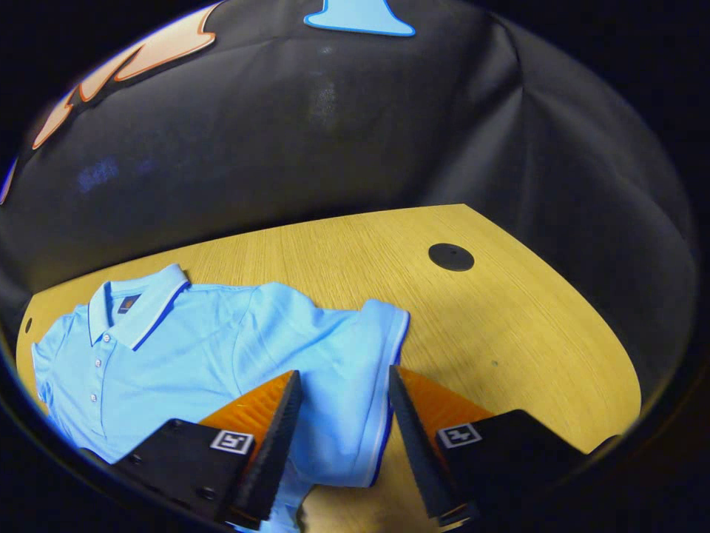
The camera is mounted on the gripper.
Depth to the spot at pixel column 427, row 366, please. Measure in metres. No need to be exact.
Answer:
0.15 meters
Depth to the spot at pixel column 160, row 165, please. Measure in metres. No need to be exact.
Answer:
0.19 meters
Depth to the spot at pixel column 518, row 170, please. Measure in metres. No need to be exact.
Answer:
0.43 meters
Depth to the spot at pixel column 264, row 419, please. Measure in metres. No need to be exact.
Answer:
0.08 meters
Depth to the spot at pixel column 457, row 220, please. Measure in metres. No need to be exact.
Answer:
0.33 meters
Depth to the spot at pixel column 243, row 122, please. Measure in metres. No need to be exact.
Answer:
0.20 meters
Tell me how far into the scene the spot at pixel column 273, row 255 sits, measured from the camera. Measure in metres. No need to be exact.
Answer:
0.25 meters
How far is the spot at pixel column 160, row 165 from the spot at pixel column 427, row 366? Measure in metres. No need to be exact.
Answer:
0.36 meters
